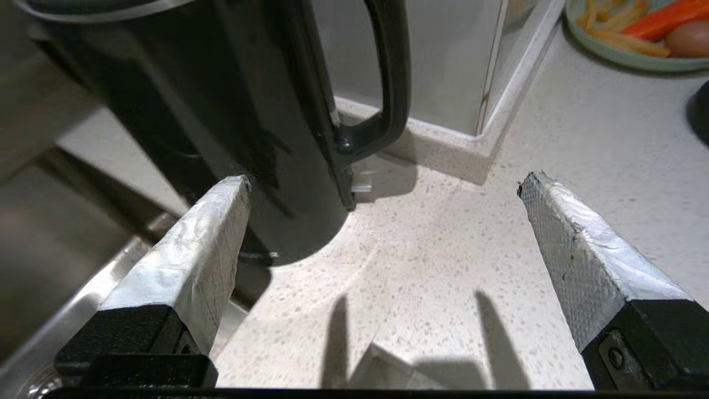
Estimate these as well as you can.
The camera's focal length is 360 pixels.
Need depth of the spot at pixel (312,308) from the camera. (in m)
Somewhere near 0.294 metres.
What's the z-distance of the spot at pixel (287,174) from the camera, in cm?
Its depth is about 23.5 centimetres.
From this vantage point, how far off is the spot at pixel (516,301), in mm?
The depth is 279 millimetres.
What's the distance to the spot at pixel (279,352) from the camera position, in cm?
That's 27.6 centimetres.
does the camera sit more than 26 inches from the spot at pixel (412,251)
no
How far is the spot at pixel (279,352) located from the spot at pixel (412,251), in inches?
My estimate is 5.3 inches.
